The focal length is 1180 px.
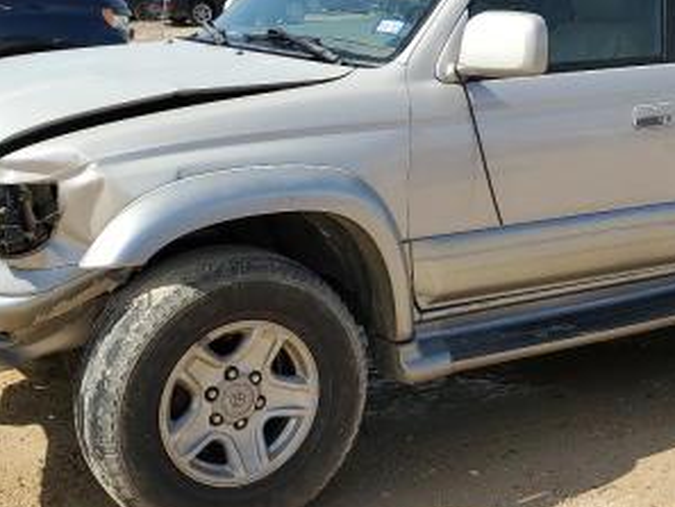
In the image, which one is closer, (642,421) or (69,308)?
(69,308)

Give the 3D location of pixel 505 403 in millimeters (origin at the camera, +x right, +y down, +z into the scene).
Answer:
(664, 591, 4636)

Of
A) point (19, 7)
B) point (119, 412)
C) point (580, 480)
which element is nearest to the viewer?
point (119, 412)

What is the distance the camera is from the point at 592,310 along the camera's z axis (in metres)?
4.19

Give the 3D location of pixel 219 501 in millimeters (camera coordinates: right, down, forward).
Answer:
(-345, 725, 3491)

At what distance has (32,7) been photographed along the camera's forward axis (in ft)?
28.5

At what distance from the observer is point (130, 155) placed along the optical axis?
130 inches

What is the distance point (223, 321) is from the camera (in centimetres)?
339

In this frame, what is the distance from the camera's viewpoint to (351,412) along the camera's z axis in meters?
3.63

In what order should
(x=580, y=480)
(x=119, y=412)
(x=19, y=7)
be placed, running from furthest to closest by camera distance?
(x=19, y=7) → (x=580, y=480) → (x=119, y=412)

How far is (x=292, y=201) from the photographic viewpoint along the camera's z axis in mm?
3438

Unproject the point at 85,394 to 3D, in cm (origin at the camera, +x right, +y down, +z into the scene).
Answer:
(-71, 40, 336)

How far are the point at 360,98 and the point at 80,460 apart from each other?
1599 millimetres

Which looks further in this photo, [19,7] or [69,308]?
[19,7]

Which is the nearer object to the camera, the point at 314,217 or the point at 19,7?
the point at 314,217

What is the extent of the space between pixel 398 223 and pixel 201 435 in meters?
0.88

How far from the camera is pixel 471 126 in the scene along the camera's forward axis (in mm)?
3774

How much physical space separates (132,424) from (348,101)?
1153mm

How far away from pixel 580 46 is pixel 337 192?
45.8 inches

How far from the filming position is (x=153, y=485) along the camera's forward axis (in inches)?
133

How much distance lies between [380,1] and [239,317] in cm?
128

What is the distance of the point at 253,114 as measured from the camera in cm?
347

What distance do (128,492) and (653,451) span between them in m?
1.91
